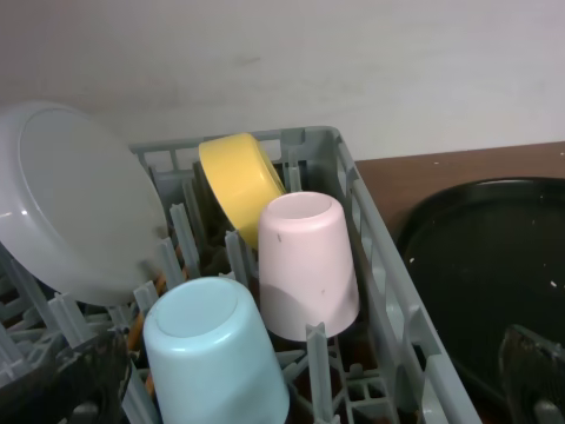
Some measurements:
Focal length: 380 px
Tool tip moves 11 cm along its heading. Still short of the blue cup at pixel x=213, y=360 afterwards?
no
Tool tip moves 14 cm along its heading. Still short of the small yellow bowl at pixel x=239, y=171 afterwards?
yes
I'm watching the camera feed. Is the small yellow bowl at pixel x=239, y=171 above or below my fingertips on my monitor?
above
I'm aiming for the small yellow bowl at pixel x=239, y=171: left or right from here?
left
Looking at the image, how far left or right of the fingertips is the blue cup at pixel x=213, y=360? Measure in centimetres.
4.8 to the left
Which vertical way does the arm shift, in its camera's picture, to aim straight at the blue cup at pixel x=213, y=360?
down
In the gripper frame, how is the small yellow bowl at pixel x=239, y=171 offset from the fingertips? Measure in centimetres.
6.5 to the left, 3.8 down and 23.4 forward
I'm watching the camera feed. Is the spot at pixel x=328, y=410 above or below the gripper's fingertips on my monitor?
below
